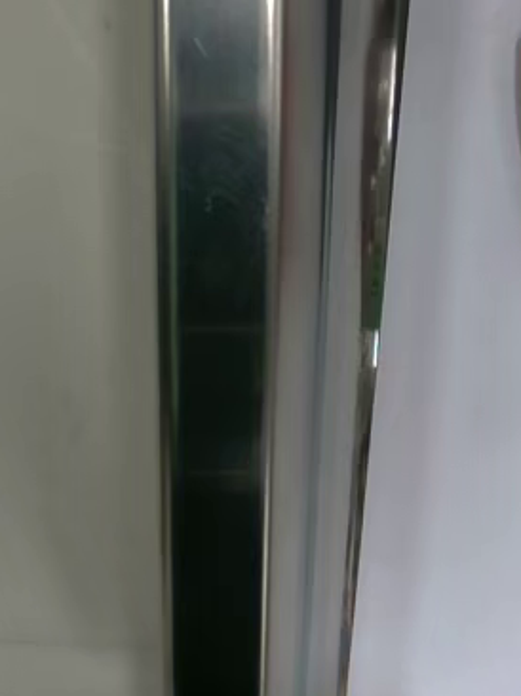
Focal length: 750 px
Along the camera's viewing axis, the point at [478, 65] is 9.2cm out.
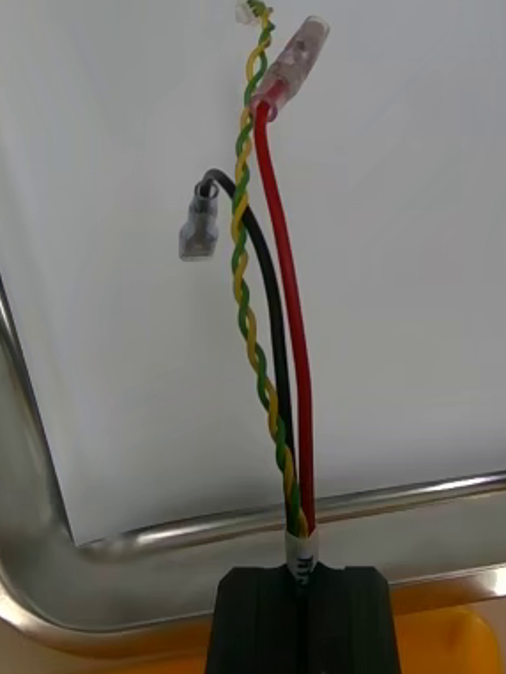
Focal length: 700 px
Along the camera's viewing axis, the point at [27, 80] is 18.2cm out.
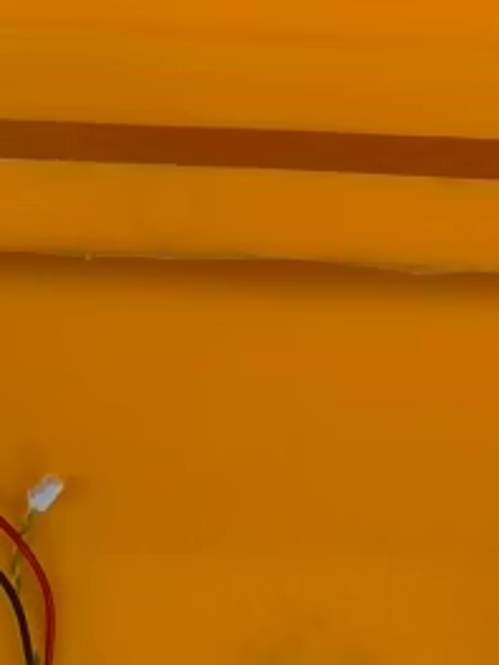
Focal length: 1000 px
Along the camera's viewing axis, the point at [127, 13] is 22.4cm out.
